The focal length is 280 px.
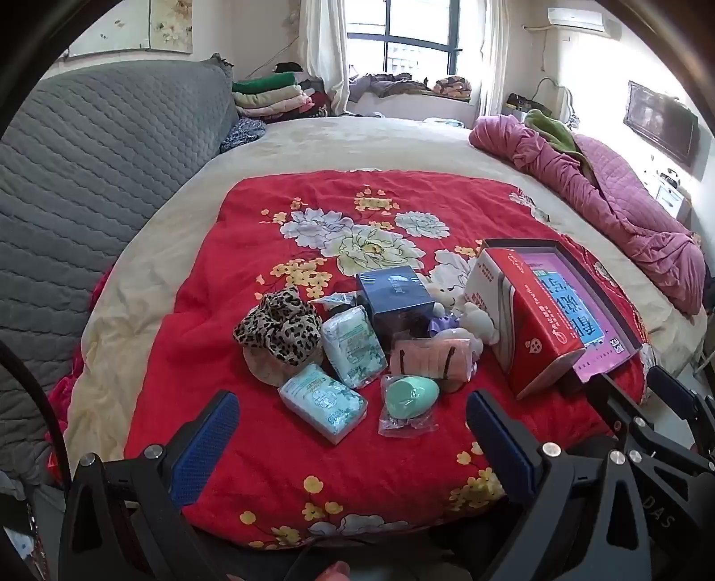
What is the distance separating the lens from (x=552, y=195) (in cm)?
77.6

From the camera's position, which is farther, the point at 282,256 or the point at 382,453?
the point at 282,256

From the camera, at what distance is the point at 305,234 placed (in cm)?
51.1

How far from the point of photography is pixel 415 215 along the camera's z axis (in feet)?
1.839

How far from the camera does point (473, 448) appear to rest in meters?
0.246

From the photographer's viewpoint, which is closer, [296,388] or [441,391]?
[296,388]

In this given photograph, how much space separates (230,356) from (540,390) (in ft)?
1.285

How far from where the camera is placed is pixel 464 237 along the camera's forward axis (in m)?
0.510

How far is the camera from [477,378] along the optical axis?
30.2 cm

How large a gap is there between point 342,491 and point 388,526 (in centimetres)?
7.7

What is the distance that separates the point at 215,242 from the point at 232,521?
0.445 m

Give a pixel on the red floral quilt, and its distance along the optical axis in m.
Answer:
(312, 447), 0.245 m

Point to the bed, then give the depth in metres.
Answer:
[357,138], 1.055 metres

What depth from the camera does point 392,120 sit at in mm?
1443

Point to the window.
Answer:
(402, 43)

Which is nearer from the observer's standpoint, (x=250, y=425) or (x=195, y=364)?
(x=250, y=425)

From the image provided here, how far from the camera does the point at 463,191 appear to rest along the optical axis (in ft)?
2.116

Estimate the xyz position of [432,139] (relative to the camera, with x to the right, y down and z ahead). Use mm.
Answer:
(384, -852, 1119)

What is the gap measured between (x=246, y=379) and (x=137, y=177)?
70.5 cm

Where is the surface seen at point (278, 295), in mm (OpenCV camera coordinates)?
(-82, -18, 286)
